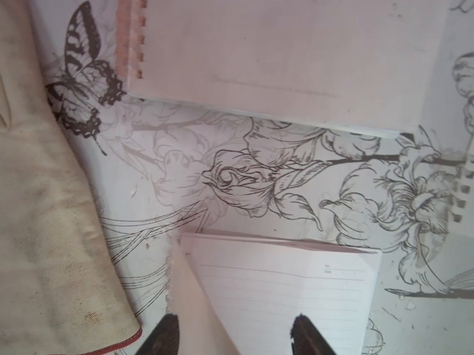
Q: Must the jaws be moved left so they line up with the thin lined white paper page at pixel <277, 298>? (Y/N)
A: N
